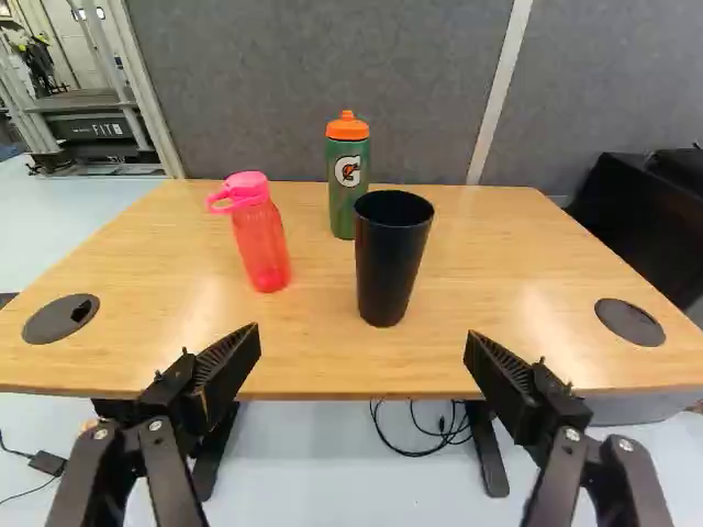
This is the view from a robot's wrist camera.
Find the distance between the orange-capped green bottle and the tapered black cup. ~23.2 centimetres.
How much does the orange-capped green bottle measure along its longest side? ~22.4 centimetres.
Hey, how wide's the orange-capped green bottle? ~7.3 centimetres.
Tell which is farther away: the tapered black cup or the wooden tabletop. The wooden tabletop.
